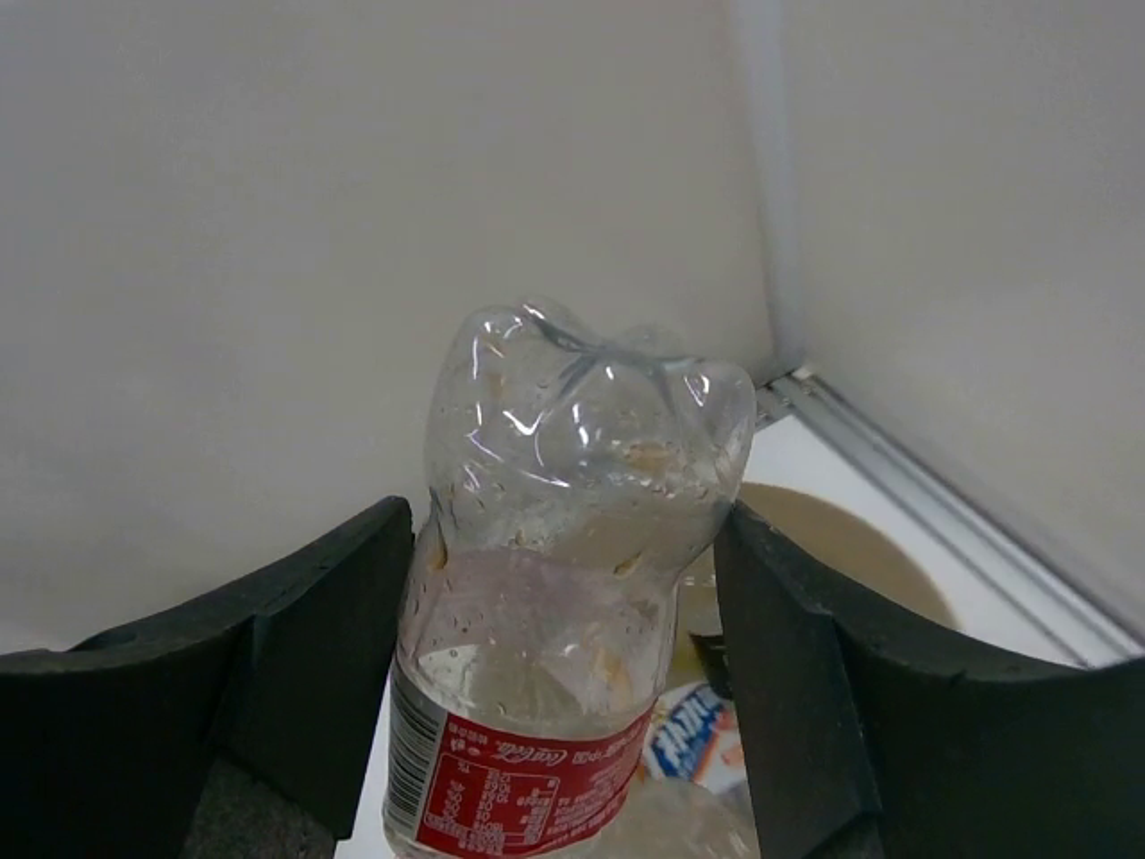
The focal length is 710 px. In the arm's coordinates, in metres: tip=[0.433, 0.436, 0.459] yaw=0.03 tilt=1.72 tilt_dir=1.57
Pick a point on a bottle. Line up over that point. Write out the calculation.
Bottle: pixel (585, 457)
Going straight down, the gripper lands at: (560, 514)
Gap right in the picture ≈ 0.011 m
Gap up in the picture ≈ -0.007 m (measured in the arm's xy plane; from this camera angle, the point appears above the landing spot)
Picture right, in the arm's axes = (cos(yaw), sin(yaw)) = (cos(0.03), sin(0.03)) = (1.000, 0.030)
Picture up, in the arm's axes = (-sin(yaw), cos(yaw)) = (-0.030, 1.000)
Move = gap right × picture right + gap up × picture up = 0.011 × (1.000, 0.030) + (-0.007) × (-0.030, 1.000) = (0.011, -0.007) m
New position = tip + move = (0.433, 0.436) + (0.011, -0.007) = (0.444, 0.429) m
Distance to move = √(0.011² + (-0.007)²) = 0.013 m
Already lined up (within 0.02 m)? 0.013 < 0.02, so yes
